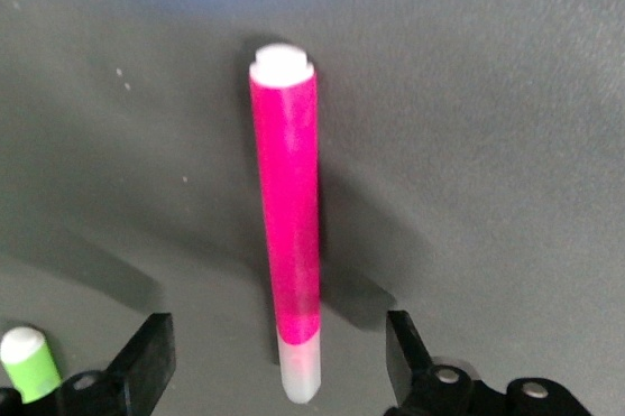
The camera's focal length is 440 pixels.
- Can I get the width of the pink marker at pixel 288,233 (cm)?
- approximately 1.5 centimetres
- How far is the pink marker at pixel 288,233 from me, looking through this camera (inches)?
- approximately 4.5 inches
